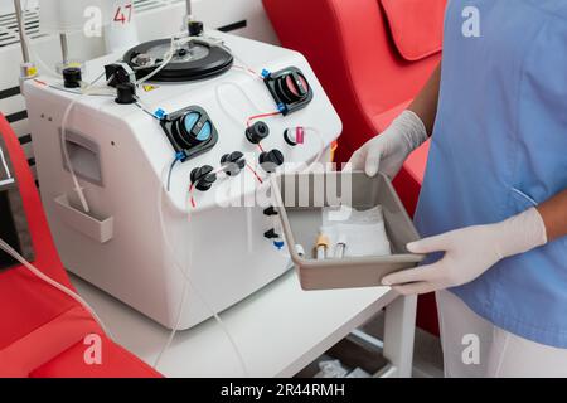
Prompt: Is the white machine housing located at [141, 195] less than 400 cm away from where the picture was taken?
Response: Yes

